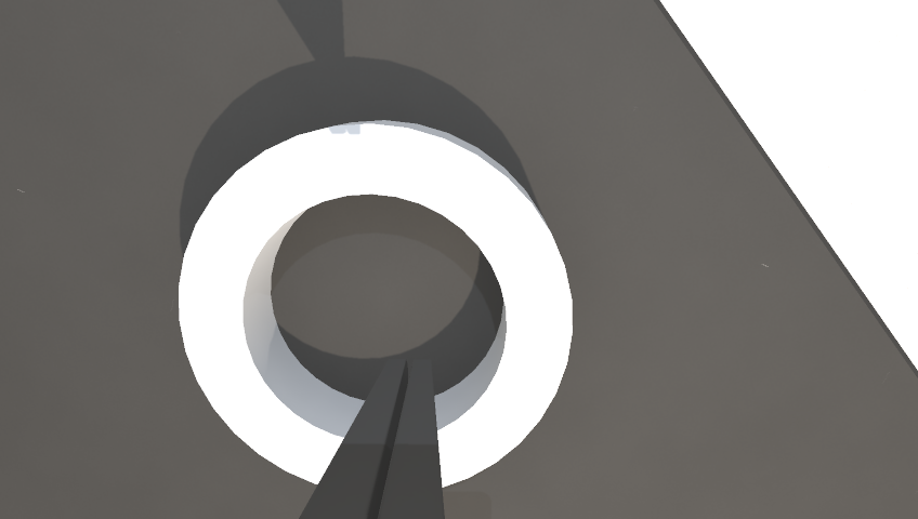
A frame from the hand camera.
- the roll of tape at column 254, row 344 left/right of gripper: left
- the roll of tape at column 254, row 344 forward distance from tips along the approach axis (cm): 7.0
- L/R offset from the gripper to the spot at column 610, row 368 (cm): 5.6 right
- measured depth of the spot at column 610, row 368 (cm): 19.9
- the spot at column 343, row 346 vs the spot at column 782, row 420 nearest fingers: spot at column 343, row 346
